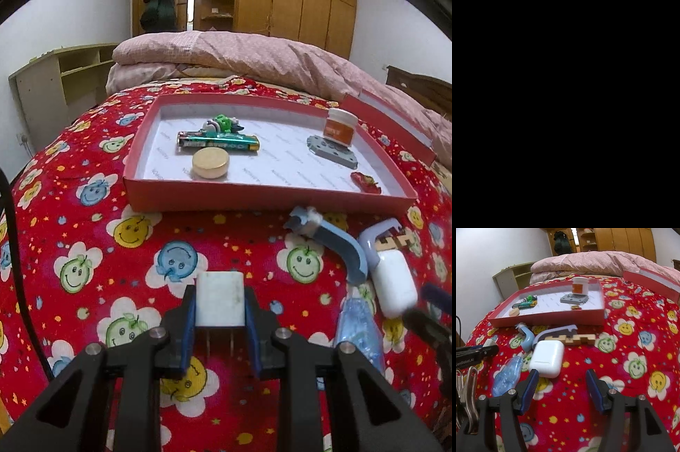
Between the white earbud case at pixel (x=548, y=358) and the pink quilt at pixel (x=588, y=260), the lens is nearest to the white earbud case.
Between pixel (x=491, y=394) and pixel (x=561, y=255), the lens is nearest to pixel (x=491, y=394).
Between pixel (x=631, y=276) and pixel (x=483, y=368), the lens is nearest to pixel (x=483, y=368).
